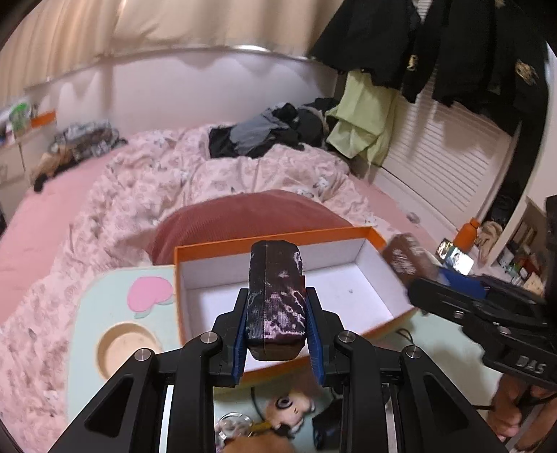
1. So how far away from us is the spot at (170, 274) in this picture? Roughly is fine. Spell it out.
ten inches
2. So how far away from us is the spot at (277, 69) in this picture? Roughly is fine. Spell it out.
forty-three inches
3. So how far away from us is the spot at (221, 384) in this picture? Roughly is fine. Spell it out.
two inches
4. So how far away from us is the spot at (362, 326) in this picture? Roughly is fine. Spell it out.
nine inches
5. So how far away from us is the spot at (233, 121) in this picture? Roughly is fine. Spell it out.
forty-seven inches
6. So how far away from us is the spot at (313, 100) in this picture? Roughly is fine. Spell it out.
fifty inches
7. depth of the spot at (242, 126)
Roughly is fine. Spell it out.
forty-one inches
